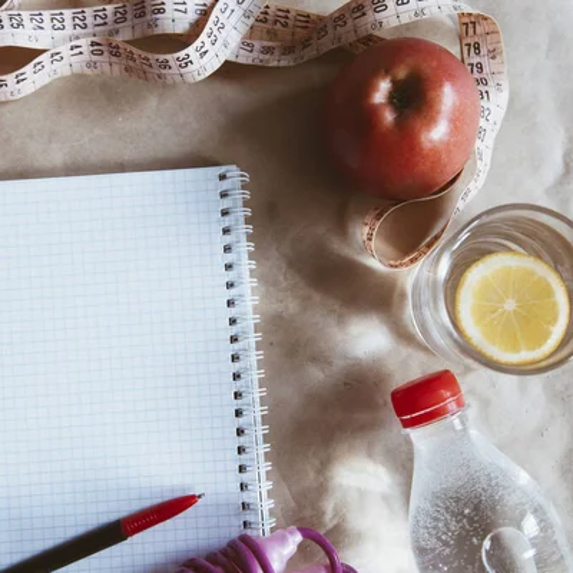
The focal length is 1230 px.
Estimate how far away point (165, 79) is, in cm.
59.3
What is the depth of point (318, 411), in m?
0.59
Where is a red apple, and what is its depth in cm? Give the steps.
Pixel: (403, 118)
Opposite edges: (371, 194), (433, 43)
Span in pixels = √((433 − 371)² + (194 − 43)²) = 163 px
Real span ≈ 7.3 cm
Depth = focal length × real span / span in pixels = 1230 × 7.3 / 163 = 55.1 cm
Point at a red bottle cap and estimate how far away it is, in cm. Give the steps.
Pixel: (427, 398)
Opposite edges: (394, 410), (460, 388)
Span in pixels = √((460 − 394)² + (410 − 388)²) = 70 px
Real span ≈ 3.1 cm
Depth = focal length × real span / span in pixels = 1230 × 3.1 / 70 = 54.5 cm
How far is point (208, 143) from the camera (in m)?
0.59
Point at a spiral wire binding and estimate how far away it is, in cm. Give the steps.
Pixel: (244, 351)
Opposite edges: (232, 171), (261, 535)
Span in pixels = √((261 − 232)² + (535 − 171)²) = 365 px
Real span ≈ 17.3 cm
Depth = focal length × real span / span in pixels = 1230 × 17.3 / 365 = 58.3 cm
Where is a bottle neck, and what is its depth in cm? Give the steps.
Pixel: (441, 431)
Opposite edges: (411, 440), (467, 423)
Span in pixels = √((467 − 411)² + (440 − 423)²) = 59 px
Real span ≈ 2.7 cm
Depth = focal length × real span / span in pixels = 1230 × 2.7 / 59 = 56.3 cm
